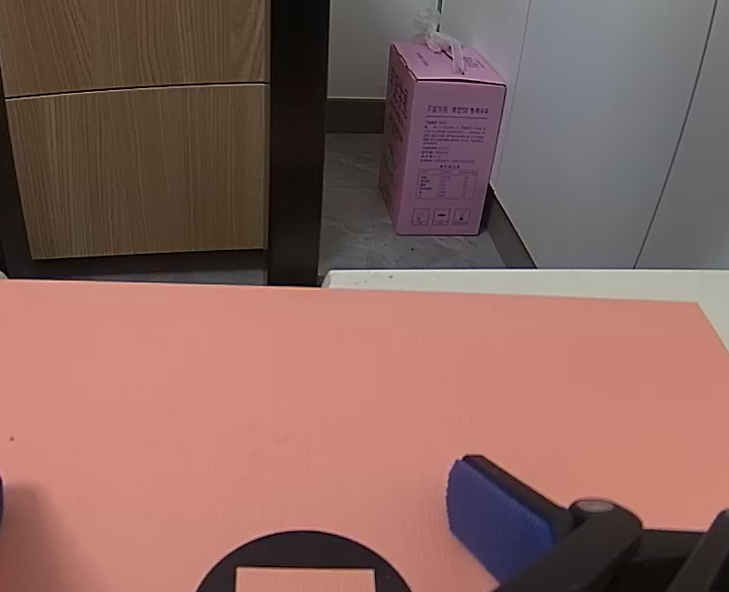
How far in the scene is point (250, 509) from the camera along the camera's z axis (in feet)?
0.506

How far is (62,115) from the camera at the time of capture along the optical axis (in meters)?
0.718

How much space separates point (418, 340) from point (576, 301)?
0.066m

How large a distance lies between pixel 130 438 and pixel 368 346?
0.076m

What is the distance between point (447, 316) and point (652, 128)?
477 millimetres

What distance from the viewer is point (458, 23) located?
109.0cm

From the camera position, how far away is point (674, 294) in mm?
313

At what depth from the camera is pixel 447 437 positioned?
181 millimetres

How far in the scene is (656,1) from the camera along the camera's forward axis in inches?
21.94

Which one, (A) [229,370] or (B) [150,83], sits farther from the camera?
(B) [150,83]

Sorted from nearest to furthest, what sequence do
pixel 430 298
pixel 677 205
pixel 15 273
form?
pixel 430 298, pixel 15 273, pixel 677 205

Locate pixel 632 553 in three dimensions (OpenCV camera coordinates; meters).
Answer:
(0.036, 0.033, 0.081)

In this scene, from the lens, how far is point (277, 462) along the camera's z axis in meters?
0.167

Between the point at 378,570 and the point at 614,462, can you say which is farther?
the point at 614,462

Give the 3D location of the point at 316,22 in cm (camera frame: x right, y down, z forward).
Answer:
(-1.4, -9.8, 23.4)

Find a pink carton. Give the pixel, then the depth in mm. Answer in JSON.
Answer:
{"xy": [441, 142], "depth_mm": 964}

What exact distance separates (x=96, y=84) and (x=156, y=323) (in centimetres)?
60.9

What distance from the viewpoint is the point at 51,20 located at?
2.122ft
